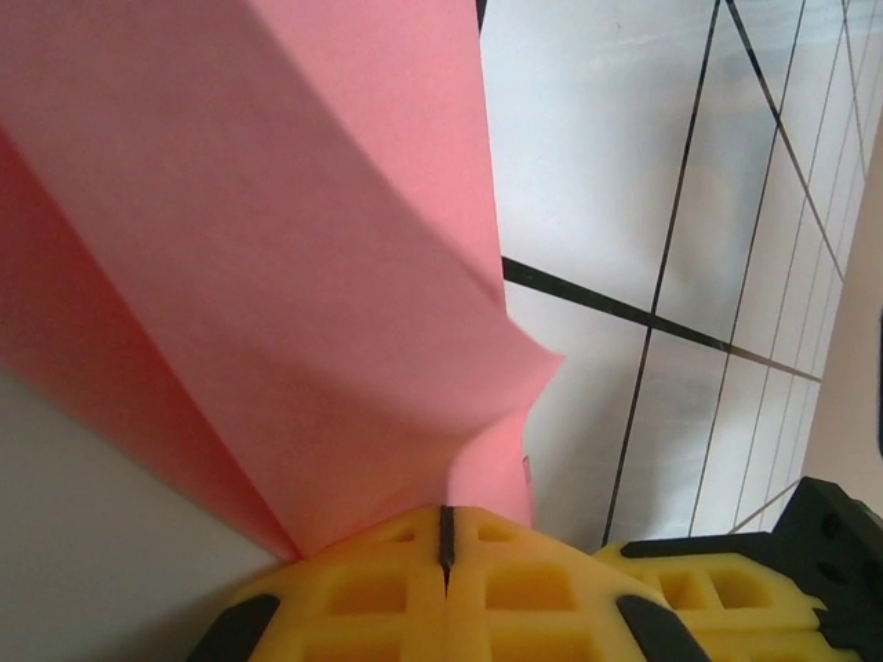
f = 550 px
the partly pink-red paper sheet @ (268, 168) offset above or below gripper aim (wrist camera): Up by 6.2 cm.
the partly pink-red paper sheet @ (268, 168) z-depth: 6.2 cm.
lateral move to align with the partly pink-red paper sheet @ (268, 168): Left by 2.1 cm.
